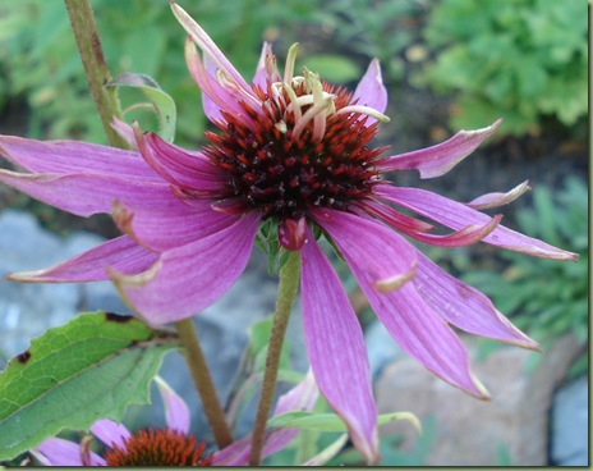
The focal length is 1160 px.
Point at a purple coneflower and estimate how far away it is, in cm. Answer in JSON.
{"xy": [173, 438], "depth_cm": 33.4}
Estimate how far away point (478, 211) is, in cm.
29.9
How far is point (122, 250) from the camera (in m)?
0.279
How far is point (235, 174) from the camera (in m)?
0.292
